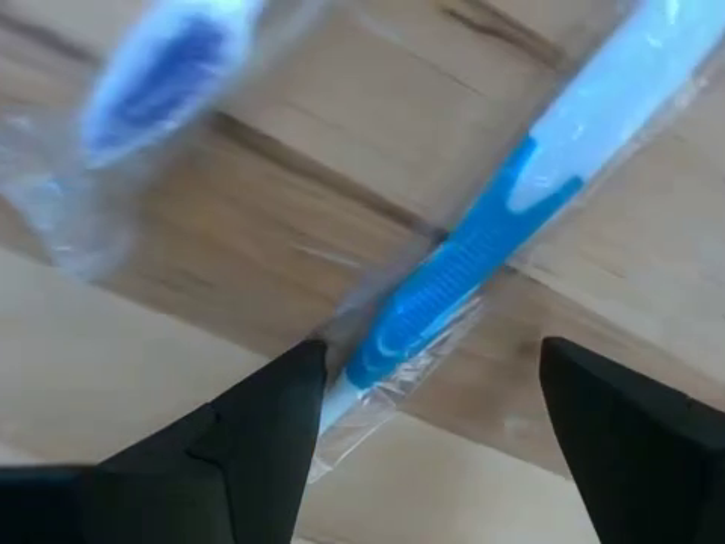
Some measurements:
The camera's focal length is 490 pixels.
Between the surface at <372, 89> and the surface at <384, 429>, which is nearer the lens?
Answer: surface at <372, 89>
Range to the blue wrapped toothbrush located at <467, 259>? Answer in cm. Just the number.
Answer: 9.2
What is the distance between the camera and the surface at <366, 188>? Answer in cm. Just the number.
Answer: 8.7
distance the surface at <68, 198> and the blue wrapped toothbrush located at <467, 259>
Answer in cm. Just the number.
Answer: 7.3
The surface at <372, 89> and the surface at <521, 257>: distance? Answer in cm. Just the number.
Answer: 4.1
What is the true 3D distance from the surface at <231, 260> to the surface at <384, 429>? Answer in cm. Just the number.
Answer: 5.1
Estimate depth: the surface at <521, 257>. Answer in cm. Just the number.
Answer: 9.2
